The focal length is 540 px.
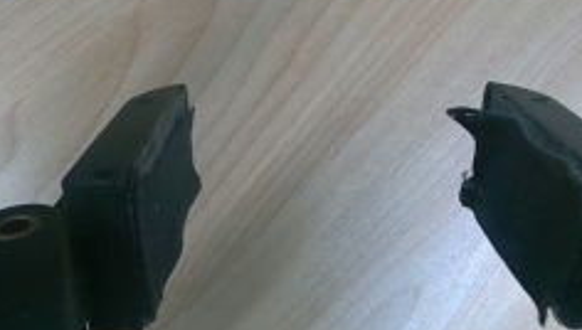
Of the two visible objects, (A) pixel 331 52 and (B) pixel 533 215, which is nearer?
(B) pixel 533 215

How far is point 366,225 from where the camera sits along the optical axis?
0.569 ft

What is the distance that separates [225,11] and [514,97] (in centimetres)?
11.5

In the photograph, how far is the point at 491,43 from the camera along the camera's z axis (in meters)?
0.192

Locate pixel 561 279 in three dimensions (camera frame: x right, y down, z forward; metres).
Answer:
(0.042, 0.018, 0.082)

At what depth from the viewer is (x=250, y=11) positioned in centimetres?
18.6

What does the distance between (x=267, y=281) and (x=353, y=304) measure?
2.8 cm

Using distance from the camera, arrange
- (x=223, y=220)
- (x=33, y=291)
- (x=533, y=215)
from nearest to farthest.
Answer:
(x=33, y=291), (x=533, y=215), (x=223, y=220)

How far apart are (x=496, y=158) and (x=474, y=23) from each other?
11.1 centimetres

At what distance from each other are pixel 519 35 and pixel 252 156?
108 millimetres

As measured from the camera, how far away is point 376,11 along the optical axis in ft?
0.625

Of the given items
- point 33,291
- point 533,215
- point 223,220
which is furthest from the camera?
point 223,220

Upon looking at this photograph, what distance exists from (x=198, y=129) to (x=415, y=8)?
3.53 inches

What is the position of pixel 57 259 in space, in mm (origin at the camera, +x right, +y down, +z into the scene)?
(-30, 12, 69)

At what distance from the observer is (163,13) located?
183 millimetres

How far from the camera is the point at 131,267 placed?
0.081m

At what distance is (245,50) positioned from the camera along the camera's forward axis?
183mm

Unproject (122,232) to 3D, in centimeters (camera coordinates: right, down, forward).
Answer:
(-2.4, 1.0, 7.9)

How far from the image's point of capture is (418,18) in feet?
0.628

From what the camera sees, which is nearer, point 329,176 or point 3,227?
point 3,227

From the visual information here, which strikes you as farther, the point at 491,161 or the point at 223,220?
the point at 223,220

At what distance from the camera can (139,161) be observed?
8.2 cm

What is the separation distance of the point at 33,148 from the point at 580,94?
18.9 cm
